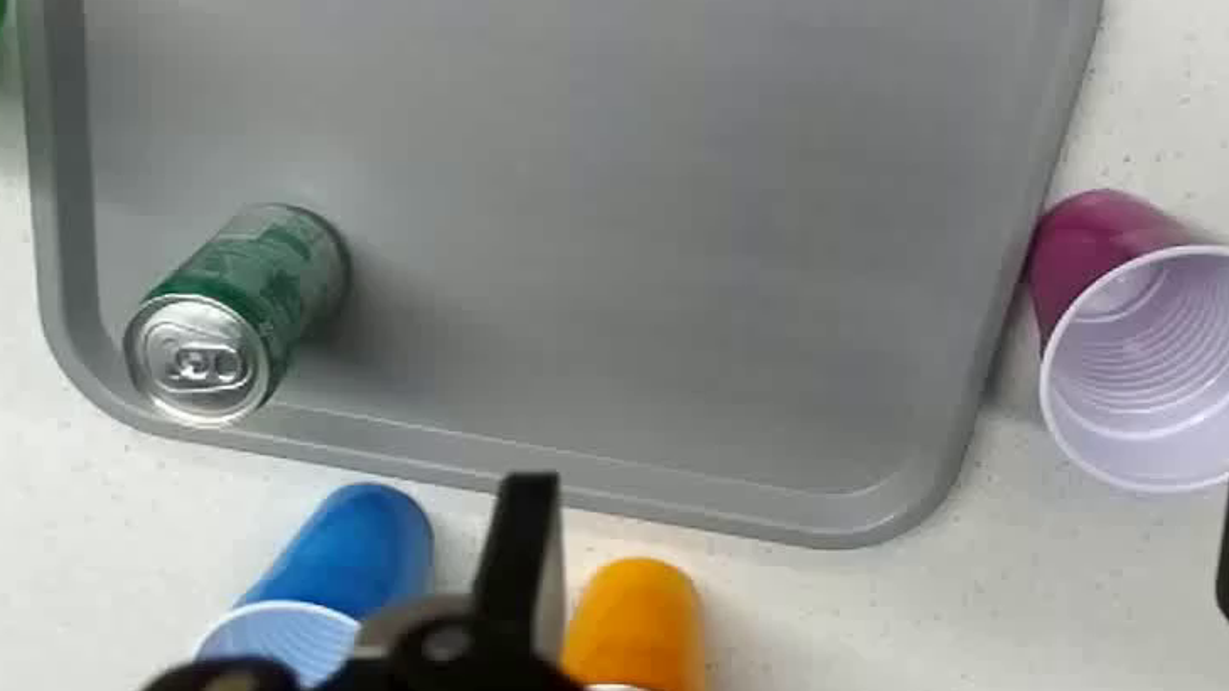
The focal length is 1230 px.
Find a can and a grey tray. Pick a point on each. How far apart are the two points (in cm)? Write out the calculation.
Can: at (250, 292), depth: about 44.9 cm
Grey tray: at (639, 39), depth: about 48.9 cm
Difference across the image: about 17.5 cm
Depth difference = 48.9 - 44.9 = 4.0 cm
Distance = sqrt(difference across the image^2 + depth difference^2) = sqrt(17.5^2 + 4.0^2) = 18.0 cm
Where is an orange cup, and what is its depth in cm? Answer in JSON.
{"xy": [631, 646], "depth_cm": 52.6}
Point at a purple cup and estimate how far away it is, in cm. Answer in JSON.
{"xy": [1179, 321], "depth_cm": 49.5}
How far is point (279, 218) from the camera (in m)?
0.508
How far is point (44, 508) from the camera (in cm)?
61.2
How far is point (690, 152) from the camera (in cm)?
50.7
